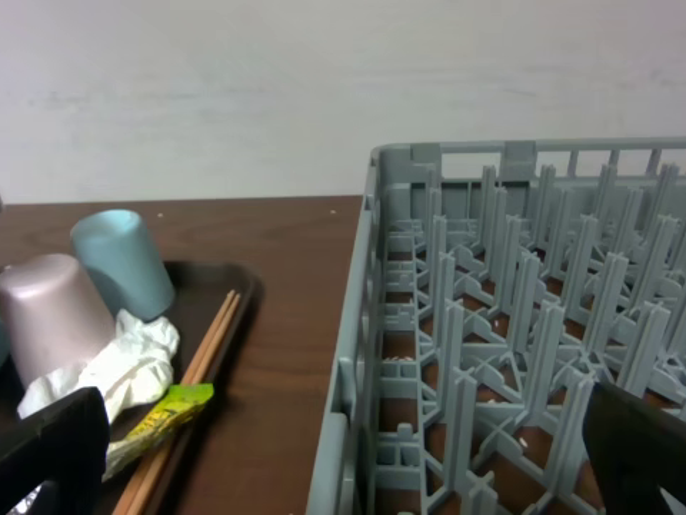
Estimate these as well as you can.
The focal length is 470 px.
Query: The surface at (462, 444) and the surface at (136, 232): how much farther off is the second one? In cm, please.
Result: I'd say 15.7 centimeters.
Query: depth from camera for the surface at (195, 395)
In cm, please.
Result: I'd say 28.7 centimeters.
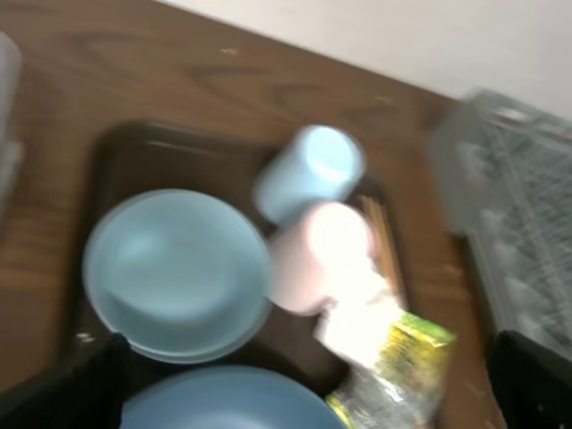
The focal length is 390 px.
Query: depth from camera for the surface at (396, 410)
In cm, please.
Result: I'd say 29.2 centimeters.
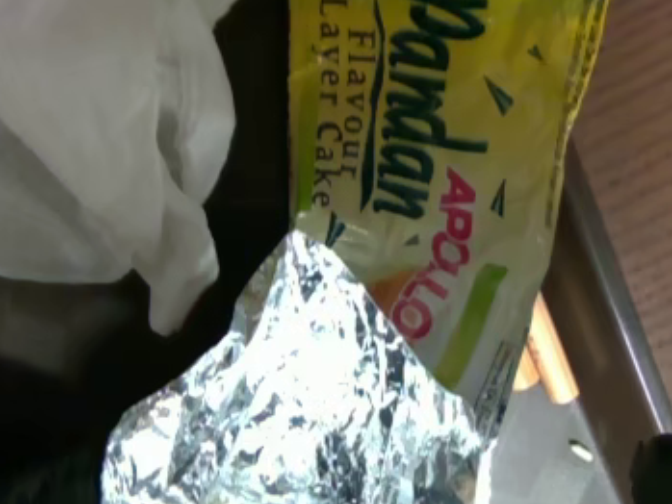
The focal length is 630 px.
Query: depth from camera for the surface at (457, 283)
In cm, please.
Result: I'd say 10.2 centimeters.
